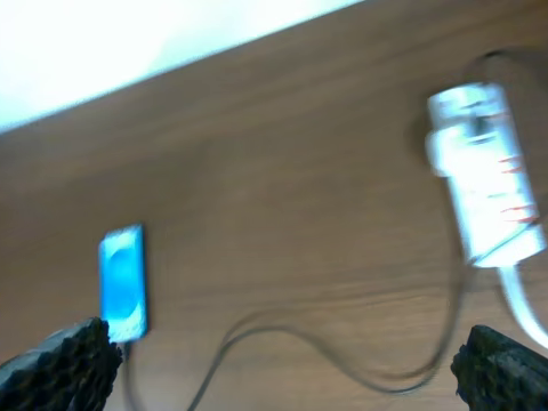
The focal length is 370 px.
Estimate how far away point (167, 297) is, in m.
0.518
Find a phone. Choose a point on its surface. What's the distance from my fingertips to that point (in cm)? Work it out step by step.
Where the fingertips would meet: pixel (289, 340), depth ~ 9.5 cm
Phone: pixel (122, 243), depth ~ 55.8 cm
Ahead = object depth - fingertip depth = 55.8 - 9.5 = 46.3 cm
Right of the fingertips ~ -25.3 cm
Down from the fingertips ~ 2.5 cm
Straight-line distance = sqrt(ahead**2 + right**2 + down**2) = sqrt(46.3**2 + (-25.3)**2 + 2.5**2) = 52.8 cm
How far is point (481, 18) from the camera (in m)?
0.478
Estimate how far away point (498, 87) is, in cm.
44.7
